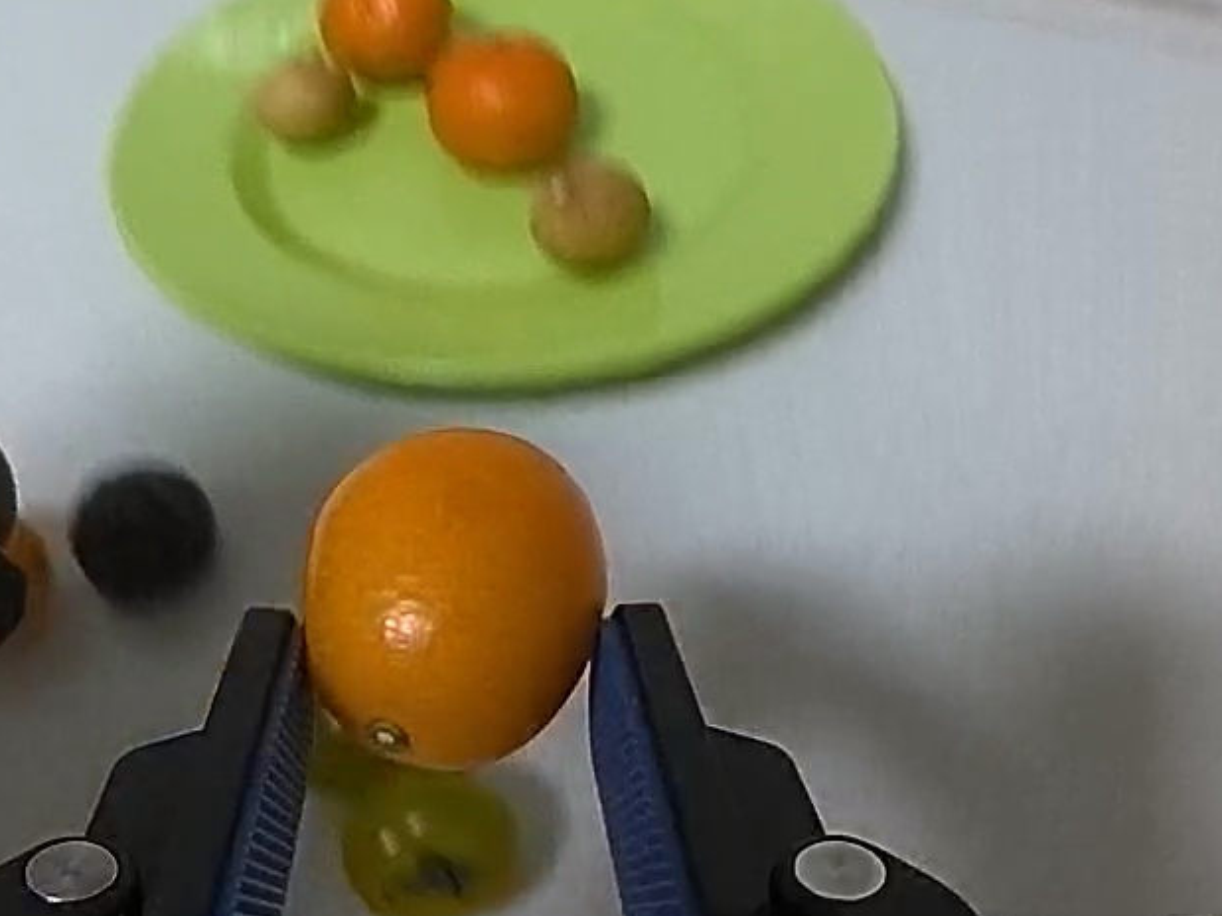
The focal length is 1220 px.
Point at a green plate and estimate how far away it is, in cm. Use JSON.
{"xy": [733, 83], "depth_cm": 34.0}
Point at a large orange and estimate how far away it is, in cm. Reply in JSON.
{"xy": [458, 563], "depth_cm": 10.8}
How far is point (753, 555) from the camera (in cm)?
23.7
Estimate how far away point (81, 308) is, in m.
0.31
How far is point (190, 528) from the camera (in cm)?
23.6
